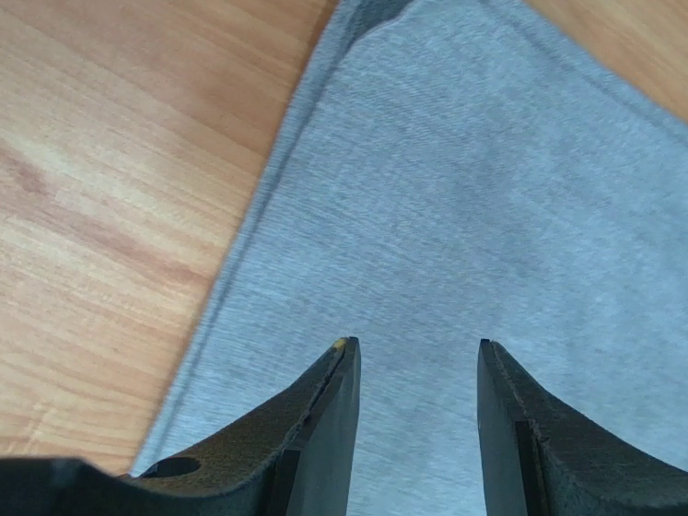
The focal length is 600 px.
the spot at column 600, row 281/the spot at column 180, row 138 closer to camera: the spot at column 180, row 138
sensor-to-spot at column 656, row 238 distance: 26 cm
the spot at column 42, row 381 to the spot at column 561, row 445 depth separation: 14 cm
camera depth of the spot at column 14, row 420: 22 cm
